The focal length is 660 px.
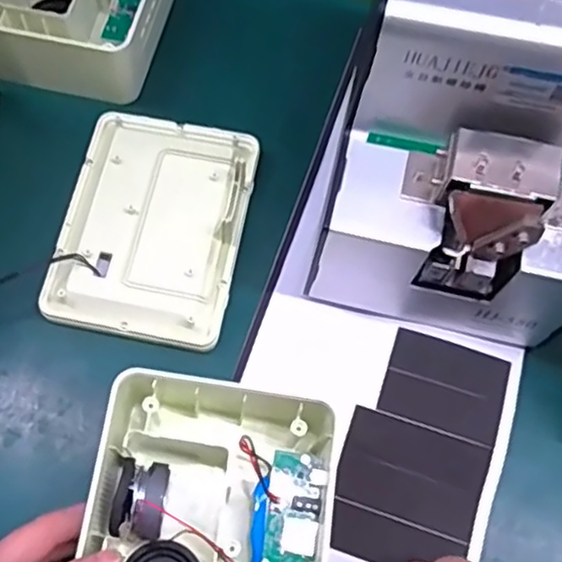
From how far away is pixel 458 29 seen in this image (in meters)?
0.267

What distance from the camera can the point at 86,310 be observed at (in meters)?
0.347

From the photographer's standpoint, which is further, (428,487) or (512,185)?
(428,487)

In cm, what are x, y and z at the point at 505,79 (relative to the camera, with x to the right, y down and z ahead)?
(8.7, -7.8, 27.9)

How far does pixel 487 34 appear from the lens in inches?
10.50

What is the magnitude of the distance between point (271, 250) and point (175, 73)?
0.144 meters

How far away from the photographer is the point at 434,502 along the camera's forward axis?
12.99 inches

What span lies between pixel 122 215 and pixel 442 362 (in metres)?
0.192

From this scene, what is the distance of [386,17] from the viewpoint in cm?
26.5

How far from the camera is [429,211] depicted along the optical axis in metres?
0.306

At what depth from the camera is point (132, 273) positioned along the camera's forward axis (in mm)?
353

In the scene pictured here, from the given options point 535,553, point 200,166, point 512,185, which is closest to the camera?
point 512,185

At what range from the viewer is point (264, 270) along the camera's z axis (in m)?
0.374

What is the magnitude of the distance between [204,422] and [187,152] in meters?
0.157

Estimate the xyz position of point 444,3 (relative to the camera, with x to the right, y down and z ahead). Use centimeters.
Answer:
(6.2, -10.6, 27.2)

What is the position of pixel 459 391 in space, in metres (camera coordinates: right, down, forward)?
(0.091, 0.058, 0.352)

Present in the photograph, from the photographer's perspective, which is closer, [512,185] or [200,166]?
[512,185]

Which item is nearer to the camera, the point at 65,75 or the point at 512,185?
the point at 512,185

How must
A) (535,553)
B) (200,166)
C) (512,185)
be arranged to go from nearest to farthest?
1. (512,185)
2. (535,553)
3. (200,166)

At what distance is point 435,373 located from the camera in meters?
0.356

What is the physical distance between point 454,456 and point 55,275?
230 millimetres

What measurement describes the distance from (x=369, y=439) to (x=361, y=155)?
0.463 ft

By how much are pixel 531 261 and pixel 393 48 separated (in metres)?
0.108
